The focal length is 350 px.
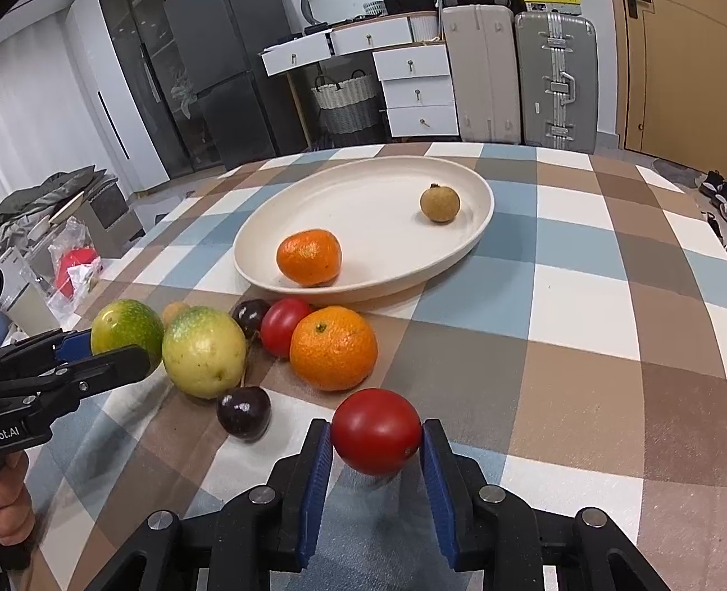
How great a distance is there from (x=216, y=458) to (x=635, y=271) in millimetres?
301

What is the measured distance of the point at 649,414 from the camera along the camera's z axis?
122 millimetres

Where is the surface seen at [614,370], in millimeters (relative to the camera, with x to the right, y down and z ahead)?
(135, 35, 146)

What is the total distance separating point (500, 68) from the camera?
1.275 m

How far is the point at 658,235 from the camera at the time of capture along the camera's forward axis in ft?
0.716

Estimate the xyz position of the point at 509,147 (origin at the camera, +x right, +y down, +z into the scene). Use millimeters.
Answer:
(183, -197, 388)

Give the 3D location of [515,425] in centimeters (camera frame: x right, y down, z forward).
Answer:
(7.1, 5.9, 14.0)

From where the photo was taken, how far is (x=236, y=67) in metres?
1.671

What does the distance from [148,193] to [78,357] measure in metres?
3.610

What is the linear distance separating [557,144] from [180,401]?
1.774 m

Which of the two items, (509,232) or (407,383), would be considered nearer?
(407,383)

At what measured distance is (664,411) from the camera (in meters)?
0.119

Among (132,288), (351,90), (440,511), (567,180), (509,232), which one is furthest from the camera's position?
(351,90)

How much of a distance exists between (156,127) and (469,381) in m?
3.218

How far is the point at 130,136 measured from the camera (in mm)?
2478

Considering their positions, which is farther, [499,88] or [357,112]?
[357,112]

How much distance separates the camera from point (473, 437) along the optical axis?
0.142 m

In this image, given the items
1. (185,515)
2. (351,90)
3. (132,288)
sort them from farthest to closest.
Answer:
(351,90) → (132,288) → (185,515)

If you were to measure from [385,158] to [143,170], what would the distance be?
3438mm

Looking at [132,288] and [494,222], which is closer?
[494,222]

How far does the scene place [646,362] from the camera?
142mm

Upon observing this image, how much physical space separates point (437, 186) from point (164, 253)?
1.061 feet

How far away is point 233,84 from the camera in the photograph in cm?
175.7
